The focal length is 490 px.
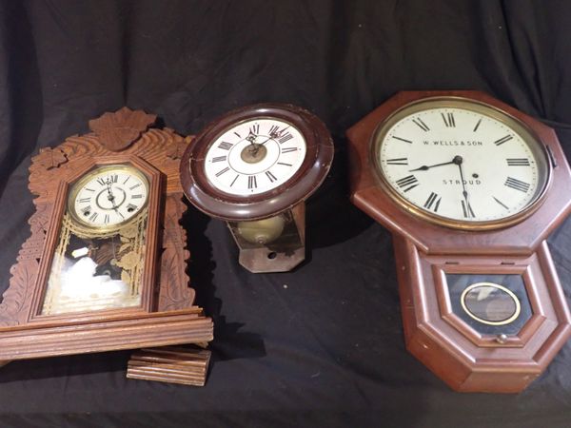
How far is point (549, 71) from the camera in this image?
47.7 inches

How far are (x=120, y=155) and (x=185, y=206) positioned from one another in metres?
0.23

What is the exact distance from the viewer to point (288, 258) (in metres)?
1.11

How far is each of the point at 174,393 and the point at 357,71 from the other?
855 mm

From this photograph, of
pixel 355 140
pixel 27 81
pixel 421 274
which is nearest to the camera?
pixel 421 274

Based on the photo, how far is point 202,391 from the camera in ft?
3.12

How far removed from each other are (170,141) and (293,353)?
0.59 m

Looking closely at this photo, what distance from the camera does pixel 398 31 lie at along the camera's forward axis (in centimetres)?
120

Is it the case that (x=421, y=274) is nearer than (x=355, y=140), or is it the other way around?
(x=421, y=274)

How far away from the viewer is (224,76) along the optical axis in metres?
1.26

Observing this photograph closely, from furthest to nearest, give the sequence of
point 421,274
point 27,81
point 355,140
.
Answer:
point 27,81, point 355,140, point 421,274

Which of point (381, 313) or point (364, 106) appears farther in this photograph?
point (364, 106)

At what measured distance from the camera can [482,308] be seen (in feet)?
2.84

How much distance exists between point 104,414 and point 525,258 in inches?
33.8

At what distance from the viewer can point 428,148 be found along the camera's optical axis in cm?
107

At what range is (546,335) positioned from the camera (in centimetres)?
84

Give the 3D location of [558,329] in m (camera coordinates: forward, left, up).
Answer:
(0.84, -0.47, -0.20)

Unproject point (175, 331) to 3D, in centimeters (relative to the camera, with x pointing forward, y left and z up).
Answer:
(90, 20, -22)

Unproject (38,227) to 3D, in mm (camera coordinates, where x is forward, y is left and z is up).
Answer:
(1119, 561, -31)

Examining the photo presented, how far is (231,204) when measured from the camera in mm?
930

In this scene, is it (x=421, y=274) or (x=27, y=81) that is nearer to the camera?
(x=421, y=274)

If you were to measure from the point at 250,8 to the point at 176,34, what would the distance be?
20 centimetres

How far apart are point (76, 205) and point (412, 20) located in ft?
2.98
